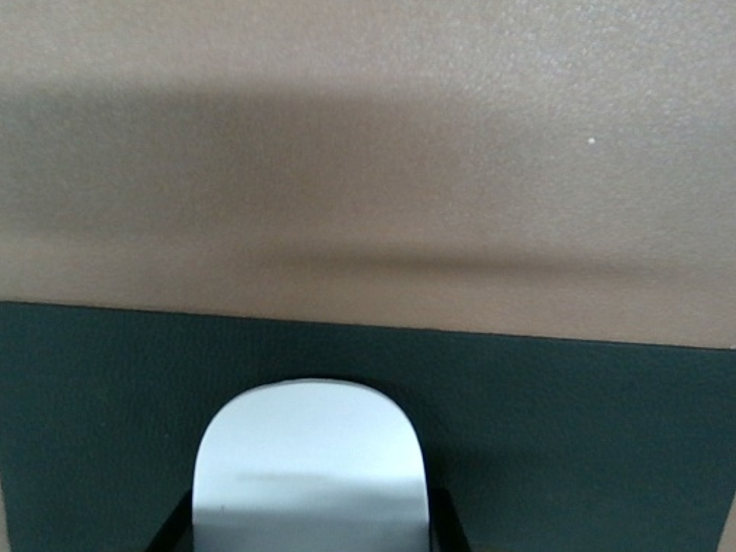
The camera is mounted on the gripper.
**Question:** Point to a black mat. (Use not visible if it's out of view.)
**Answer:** (578, 440)

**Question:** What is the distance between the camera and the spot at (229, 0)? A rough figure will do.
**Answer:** Looks like 12 centimetres.

